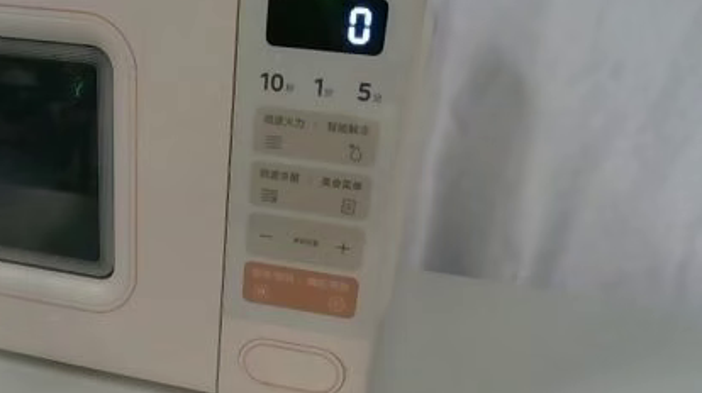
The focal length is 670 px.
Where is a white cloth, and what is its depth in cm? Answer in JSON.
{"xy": [616, 92], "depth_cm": 59.3}
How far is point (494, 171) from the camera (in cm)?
64.4
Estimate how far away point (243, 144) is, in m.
0.320
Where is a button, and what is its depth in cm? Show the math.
Location: (294, 368)
Opposite edges: (239, 356), (342, 377)
Apparent size = sqrt((342 - 239)^2 + (377 - 356)^2) = 105 px
Physical size: about 5.6 cm
Distance from the camera = focal length * physical size / apparent size = 670 * 5.6 / 105 = 35.7 cm
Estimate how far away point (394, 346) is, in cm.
47.0
